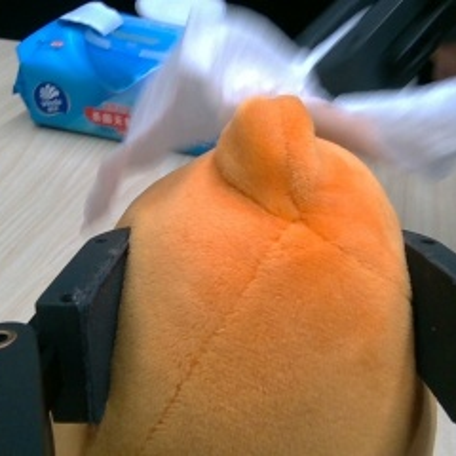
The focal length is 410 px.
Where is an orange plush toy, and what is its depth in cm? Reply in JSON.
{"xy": [265, 354], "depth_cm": 7.2}
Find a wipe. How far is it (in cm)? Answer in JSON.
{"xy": [234, 61], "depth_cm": 10.4}
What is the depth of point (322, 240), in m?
0.080
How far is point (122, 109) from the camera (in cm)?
32.2
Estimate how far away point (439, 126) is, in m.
0.101
